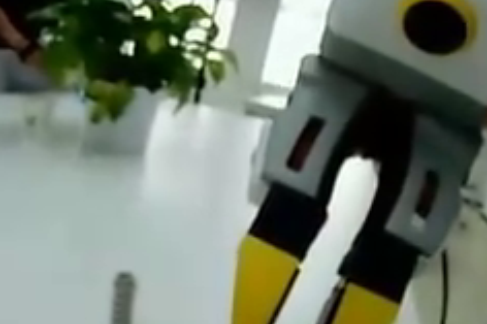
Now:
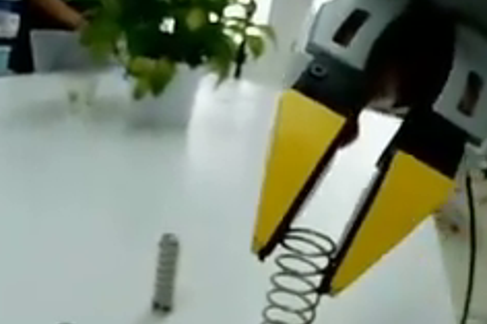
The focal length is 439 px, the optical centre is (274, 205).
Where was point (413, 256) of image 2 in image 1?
hidden
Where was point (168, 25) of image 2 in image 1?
[128, 48]
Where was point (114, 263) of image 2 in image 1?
[68, 298]
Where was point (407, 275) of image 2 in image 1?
hidden
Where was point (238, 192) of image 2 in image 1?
[197, 222]
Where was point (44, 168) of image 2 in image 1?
out of view
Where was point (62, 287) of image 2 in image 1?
out of view
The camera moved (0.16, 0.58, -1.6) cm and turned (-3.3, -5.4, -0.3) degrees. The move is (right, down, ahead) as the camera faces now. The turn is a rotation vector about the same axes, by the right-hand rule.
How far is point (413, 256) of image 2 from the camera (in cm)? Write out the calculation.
Same point in image 1: hidden, so can't triangulate
Depth by eye: about 47.5 cm
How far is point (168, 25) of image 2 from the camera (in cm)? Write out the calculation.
Same point in image 1: (128, 48)
Lens distortion: too large to triangulate
Depth by eye: about 74.8 cm
